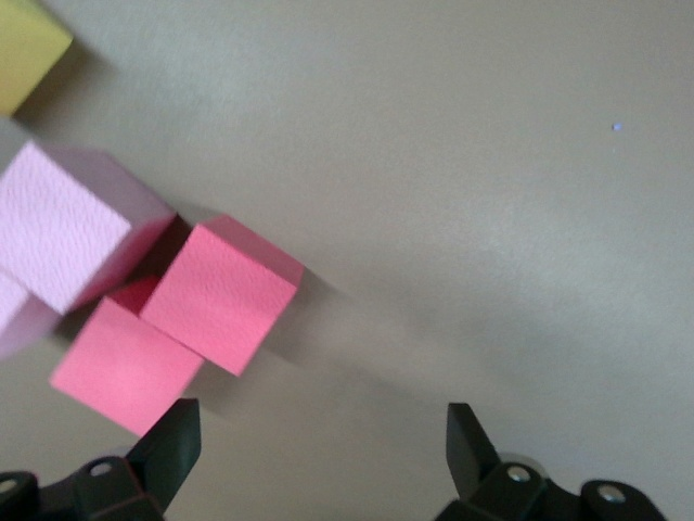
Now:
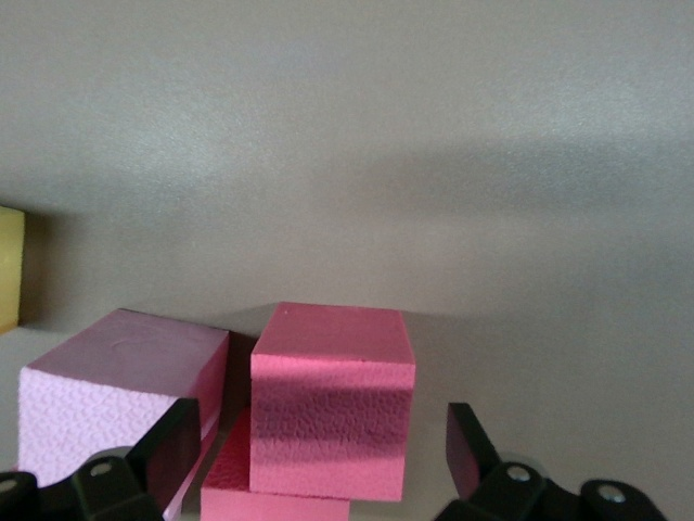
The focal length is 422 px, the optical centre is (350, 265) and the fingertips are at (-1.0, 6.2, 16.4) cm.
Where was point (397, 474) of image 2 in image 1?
[245, 356]
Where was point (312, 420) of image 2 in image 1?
[211, 289]
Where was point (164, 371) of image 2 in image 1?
[125, 207]
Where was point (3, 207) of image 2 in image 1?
[60, 24]
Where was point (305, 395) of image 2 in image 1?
[216, 270]
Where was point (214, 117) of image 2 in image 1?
[254, 65]
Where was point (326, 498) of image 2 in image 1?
[189, 349]
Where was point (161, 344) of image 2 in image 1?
[127, 190]
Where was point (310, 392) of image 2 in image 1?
[220, 270]
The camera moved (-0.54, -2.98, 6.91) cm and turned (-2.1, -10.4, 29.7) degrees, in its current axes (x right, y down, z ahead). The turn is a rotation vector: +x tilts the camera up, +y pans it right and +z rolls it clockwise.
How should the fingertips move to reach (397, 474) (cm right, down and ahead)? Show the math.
Same point in image 1: (245, 356)
Lens distortion: small
With the camera's turn undone = (245, 356) rotated by (2.1, 10.4, -29.7) degrees = (374, 359)
Shift in y = 359 - 474 = -115 px
Pixels from centre = 359 - 265 = 94 px
Depth = (focal length × move down - pixels from centre × move ahead) / shift = (422 × (-2.98) - 94 × 6.91) / (-115) = (-1257.56 - 649.54) / (-115) = -1907.1 / (-115) = 16.6 cm
Right of the camera = (x - centre x) × depth / focal length = (397 - 350) × 16.6 / 422 = 1.8 cm
Down from the camera = (y - centre y) × depth / focal length = (474 - 265) × 16.6 / 422 = 8.2 cm
From the fingertips = (right, down, depth) - fingertips = (1.8, 8.2, 16.6) - (-1.0, 6.2, 16.4) = (2.8, 2.0, 0.2) cm
Is that point where the fingertips would close? no
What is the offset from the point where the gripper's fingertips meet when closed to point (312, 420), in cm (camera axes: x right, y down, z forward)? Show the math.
Same point in image 1: (211, 289)
Lens distortion: small
With the camera's turn undone = (211, 289) rotated by (2.1, 10.4, -29.7) degrees = (314, 318)
Shift in y = 318 - 420 = -102 px
Pixels from centre = 318 - 265 = 53 px
Depth = (focal length × move down - pixels from centre × move ahead) / shift = (422 × (-2.98) - 53 × 6.91) / (-102) = (-1257.56 - 366.23) / (-102) = -1623.79 / (-102) = 15.9 cm
Right of the camera = (x - centre x) × depth / focal length = (312 - 350) × 15.9 / 422 = -1.4 cm
Down from the camera = (y - centre y) × depth / focal length = (420 - 265) × 15.9 / 422 = 5.8 cm
From the fingertips = (right, down, depth) - fingertips = (-1.4, 5.8, 15.9) - (-1.0, 6.2, 16.4) = (-0.4, -0.4, -0.5) cm
Is that point where the fingertips would close? yes
